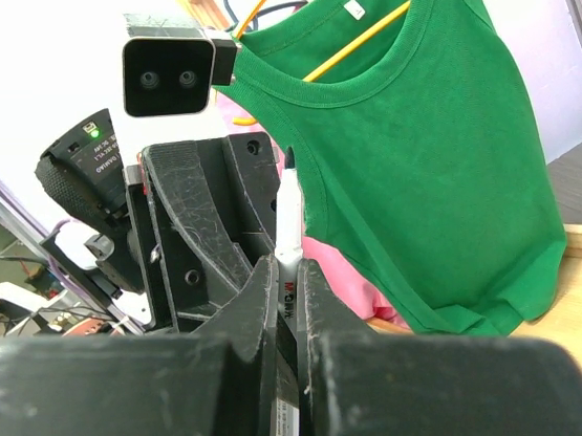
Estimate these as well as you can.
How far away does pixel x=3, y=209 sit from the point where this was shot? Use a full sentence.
Pixel x=3, y=209 lies at roughly 70.7 cm from the camera.
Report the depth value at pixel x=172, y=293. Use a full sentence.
Along the camera's viewing axis, pixel x=172, y=293 is 18.3 cm out.
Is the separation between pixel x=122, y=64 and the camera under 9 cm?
No.
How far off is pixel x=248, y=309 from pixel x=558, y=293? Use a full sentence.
Measured in 3D, the distance from pixel x=558, y=293 to pixel x=248, y=309 is 55.3 cm.
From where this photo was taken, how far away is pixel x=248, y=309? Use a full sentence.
Looking through the camera, pixel x=248, y=309 is about 9.4 cm away.
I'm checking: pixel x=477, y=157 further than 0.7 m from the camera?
No.
